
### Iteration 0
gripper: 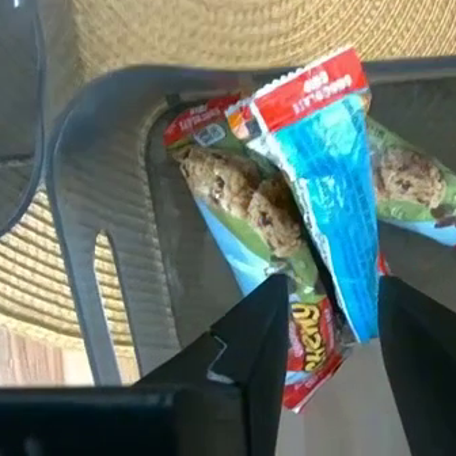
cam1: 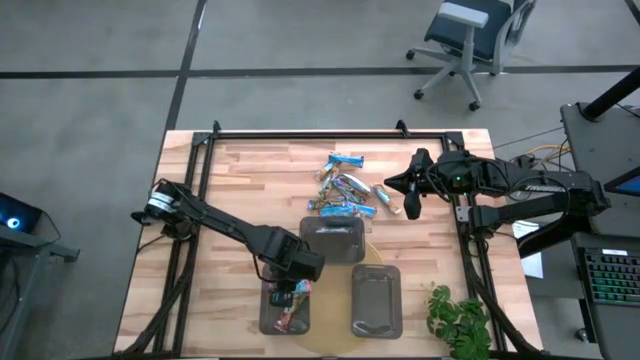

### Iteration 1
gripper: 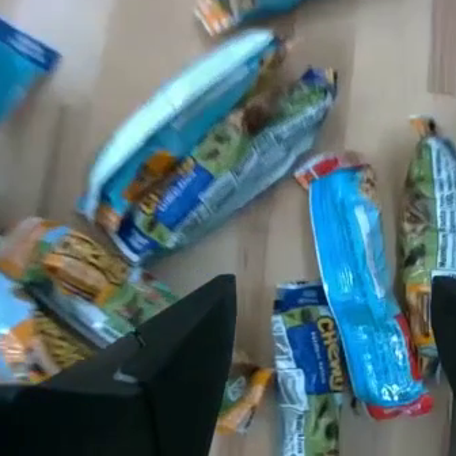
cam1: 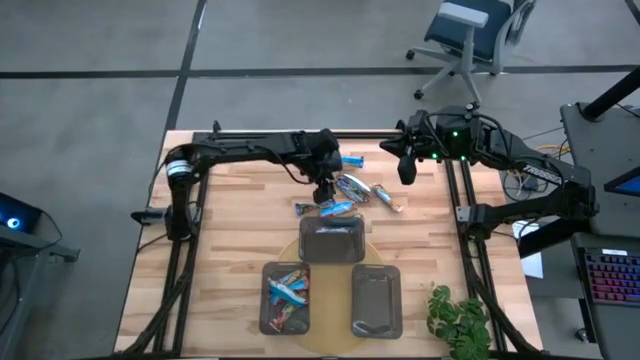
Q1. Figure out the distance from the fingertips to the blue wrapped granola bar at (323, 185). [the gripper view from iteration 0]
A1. about 3.5 centimetres

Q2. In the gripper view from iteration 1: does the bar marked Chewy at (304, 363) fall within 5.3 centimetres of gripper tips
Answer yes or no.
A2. no

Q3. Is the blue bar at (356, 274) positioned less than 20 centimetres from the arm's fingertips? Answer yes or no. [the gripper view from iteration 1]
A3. yes

